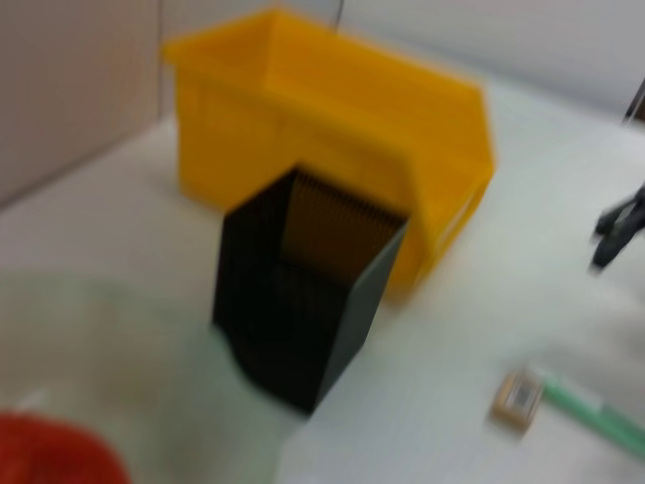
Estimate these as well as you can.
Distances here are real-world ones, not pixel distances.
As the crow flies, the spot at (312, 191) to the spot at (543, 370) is 19.6 centimetres.
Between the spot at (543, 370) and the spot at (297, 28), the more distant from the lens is the spot at (297, 28).
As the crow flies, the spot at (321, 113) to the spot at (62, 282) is 17.9 centimetres.
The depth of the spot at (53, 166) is 47.0 centimetres.
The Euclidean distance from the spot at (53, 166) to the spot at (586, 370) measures 40.9 centimetres.
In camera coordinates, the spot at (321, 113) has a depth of 38.1 centimetres.
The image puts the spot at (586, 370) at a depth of 41.4 centimetres.
